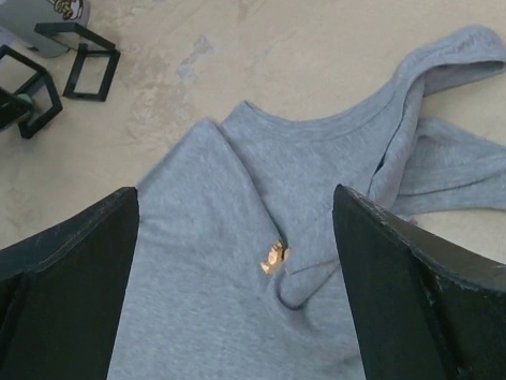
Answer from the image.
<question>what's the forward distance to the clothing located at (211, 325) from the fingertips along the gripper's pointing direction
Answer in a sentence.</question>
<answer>In the gripper's forward direction, the gap from the tips to the clothing located at (211, 325) measures 35 mm.</answer>
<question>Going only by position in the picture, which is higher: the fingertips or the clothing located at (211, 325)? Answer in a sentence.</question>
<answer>In the picture, the fingertips appear higher than the clothing located at (211, 325).</answer>
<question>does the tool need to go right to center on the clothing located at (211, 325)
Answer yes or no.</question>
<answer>no</answer>
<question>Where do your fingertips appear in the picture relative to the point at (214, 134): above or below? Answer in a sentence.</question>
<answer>In the picture, the fingertips are below the point at (214, 134).</answer>
